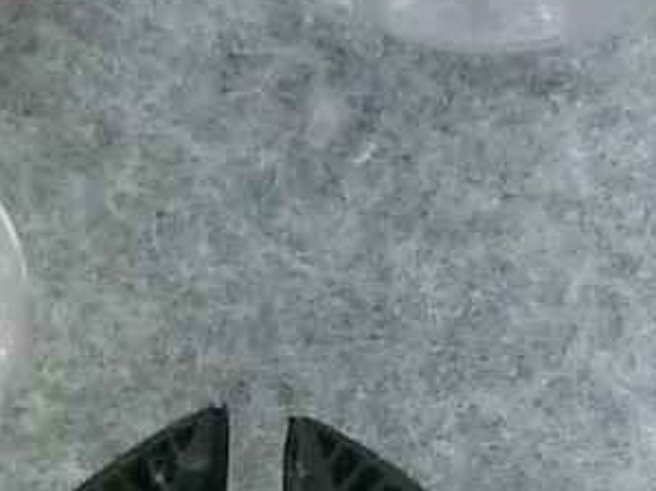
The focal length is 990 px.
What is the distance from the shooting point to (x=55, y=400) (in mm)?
134

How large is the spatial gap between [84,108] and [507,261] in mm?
66

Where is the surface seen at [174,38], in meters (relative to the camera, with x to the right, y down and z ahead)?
(-0.022, -0.030, 0.143)

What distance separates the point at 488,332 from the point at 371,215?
0.025 metres

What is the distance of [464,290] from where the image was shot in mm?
147

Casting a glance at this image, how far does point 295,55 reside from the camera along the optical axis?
0.147 metres

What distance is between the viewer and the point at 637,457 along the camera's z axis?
5.90 inches

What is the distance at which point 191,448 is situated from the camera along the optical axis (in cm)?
11.6

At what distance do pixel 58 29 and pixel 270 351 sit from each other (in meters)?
0.054

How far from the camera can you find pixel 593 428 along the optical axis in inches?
5.87

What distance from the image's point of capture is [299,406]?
140mm

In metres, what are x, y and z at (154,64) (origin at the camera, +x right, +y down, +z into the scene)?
(-0.025, -0.026, 0.142)

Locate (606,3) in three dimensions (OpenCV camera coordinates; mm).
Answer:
(44, -38, 158)

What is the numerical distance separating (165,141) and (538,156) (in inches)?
2.23

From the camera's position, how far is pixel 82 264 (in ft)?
0.449

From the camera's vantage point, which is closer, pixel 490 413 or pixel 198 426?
pixel 198 426

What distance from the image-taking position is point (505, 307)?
5.84 inches

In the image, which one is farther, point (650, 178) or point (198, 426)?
point (650, 178)

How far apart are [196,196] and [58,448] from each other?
0.040 metres
